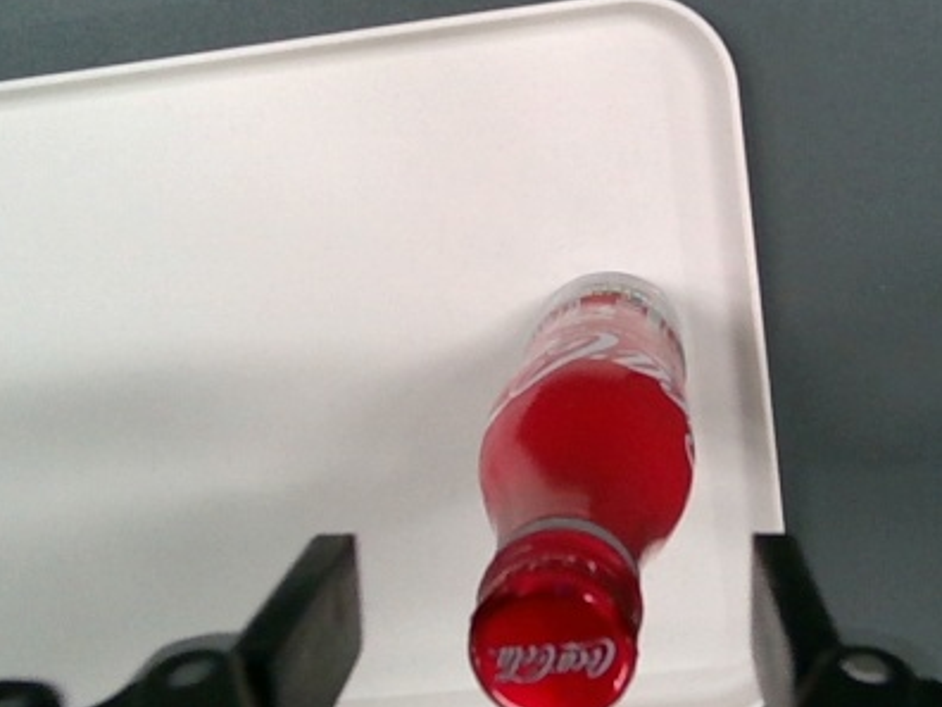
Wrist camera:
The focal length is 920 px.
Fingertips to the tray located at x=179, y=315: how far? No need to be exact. 23 cm.
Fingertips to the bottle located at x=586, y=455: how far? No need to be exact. 4 cm.
